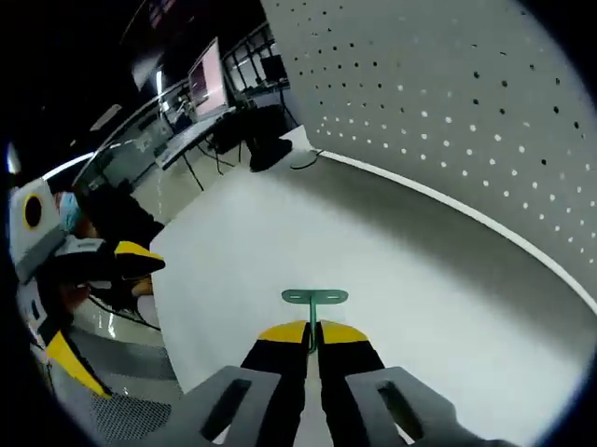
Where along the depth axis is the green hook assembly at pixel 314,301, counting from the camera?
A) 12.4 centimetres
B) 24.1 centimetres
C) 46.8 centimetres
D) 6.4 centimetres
A
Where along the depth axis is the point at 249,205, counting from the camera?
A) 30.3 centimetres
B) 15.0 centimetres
A
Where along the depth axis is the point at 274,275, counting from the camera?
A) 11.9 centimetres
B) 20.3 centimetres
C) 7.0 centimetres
B
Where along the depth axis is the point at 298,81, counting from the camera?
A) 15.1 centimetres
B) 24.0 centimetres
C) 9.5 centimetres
B
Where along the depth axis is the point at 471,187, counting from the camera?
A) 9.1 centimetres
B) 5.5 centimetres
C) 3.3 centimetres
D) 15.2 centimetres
D
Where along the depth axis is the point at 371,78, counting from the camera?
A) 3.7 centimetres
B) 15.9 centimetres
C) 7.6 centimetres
B
